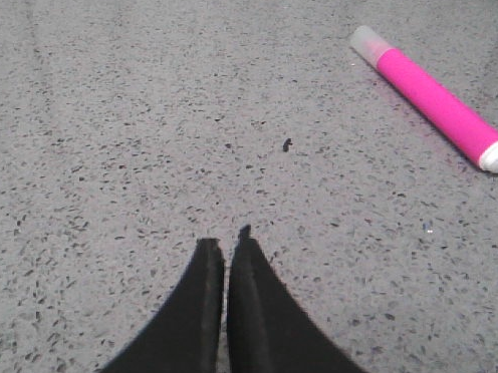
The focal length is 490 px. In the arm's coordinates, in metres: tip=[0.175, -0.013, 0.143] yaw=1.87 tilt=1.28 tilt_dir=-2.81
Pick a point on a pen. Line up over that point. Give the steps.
Pen: pixel (480, 140)
Where the gripper would land: (235, 371)
Gap right in the image ≈ 0.104 m
Gap up in the image ≈ 0.092 m
Image right, in the arm's axes = (cos(yaw), sin(yaw)) = (cos(1.87), sin(1.87)) = (-0.295, 0.956)
Image up, in the arm's axes = (-sin(yaw), cos(yaw)) = (-0.956, -0.295)
Move = gap right × image right + gap up × image up = 0.104 × (-0.295, 0.956) + 0.092 × (-0.956, -0.295) = (-0.119, 0.072) m
Goal = tip + move = (0.175, -0.013) + (-0.119, 0.072) = (0.056, 0.059) m
Length of the move = √((-0.119)² + 0.072²) = 0.139 m
Lined up already (within 0.02 m)? 0.139 ≥ 0.02, so no
